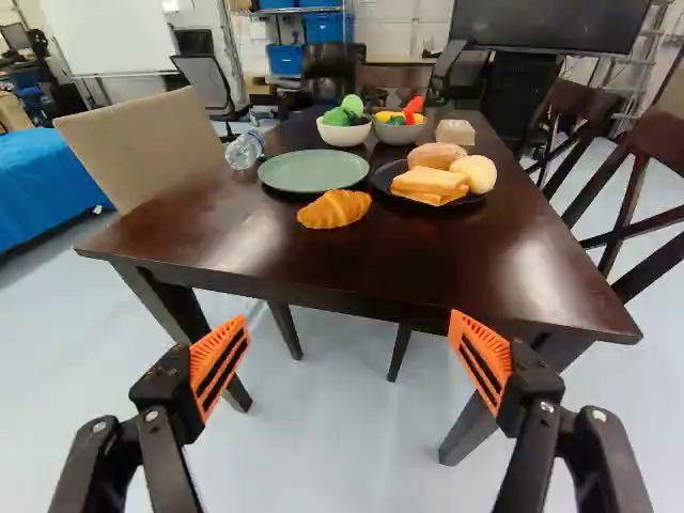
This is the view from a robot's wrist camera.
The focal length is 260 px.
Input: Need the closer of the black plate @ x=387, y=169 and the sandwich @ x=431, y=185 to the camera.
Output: I'd say the sandwich.
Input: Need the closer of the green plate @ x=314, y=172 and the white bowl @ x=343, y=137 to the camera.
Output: I'd say the green plate.
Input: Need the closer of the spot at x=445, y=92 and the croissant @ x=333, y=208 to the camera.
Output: I'd say the croissant @ x=333, y=208.
